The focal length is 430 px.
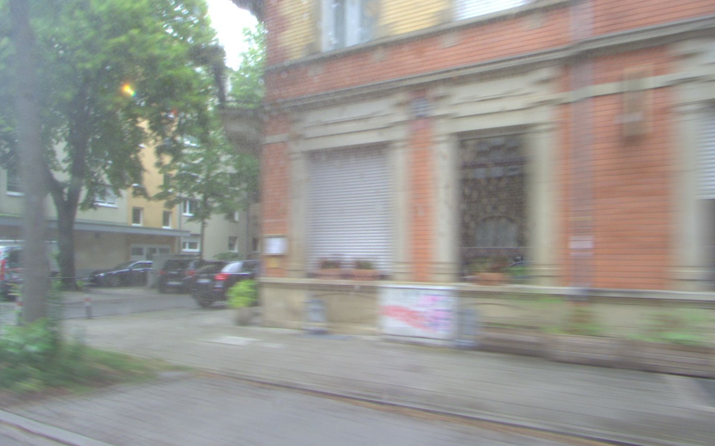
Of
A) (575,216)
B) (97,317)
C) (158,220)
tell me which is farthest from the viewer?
(158,220)

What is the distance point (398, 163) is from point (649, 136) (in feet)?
11.8

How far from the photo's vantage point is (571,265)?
6.47 metres

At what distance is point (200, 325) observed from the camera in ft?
28.9

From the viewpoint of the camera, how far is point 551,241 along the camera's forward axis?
6533 mm

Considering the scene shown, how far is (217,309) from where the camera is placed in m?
13.1

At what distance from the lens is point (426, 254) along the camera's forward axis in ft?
24.1

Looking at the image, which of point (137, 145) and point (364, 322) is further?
point (137, 145)

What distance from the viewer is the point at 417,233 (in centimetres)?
746

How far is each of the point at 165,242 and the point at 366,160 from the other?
28178 mm

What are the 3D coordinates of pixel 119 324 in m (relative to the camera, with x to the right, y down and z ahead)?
(-5.14, 2.10, 9.10)

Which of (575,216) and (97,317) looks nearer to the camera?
(575,216)

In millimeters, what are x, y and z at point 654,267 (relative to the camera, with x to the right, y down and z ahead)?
(3967, 578, 5934)

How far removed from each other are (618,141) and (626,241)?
1.34 m

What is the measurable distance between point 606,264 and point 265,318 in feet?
19.8

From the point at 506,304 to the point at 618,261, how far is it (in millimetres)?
1613

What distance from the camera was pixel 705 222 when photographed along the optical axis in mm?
5702

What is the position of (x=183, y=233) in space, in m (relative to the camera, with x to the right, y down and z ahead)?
(-13.03, 0.78, 32.00)

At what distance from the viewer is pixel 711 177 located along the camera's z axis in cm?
592

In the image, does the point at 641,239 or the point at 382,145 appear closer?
the point at 641,239

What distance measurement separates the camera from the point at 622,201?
6.14 metres

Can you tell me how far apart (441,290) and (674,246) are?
3.10 metres

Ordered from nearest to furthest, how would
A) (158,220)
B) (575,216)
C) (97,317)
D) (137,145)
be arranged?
(575,216), (97,317), (137,145), (158,220)
